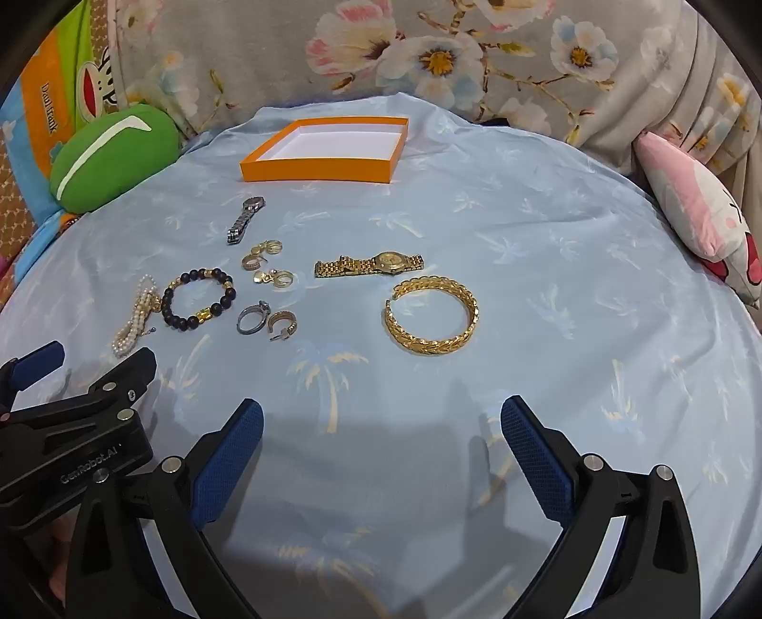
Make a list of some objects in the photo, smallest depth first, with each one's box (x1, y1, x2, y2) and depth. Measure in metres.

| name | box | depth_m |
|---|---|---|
| pearl bracelet | [112, 274, 160, 358] | 0.169 |
| black bead bracelet | [160, 268, 236, 331] | 0.172 |
| gold earring | [253, 270, 294, 288] | 0.201 |
| gold wristwatch | [315, 251, 424, 278] | 0.205 |
| silver wristwatch | [227, 196, 265, 245] | 0.274 |
| orange box | [240, 117, 408, 183] | 0.406 |

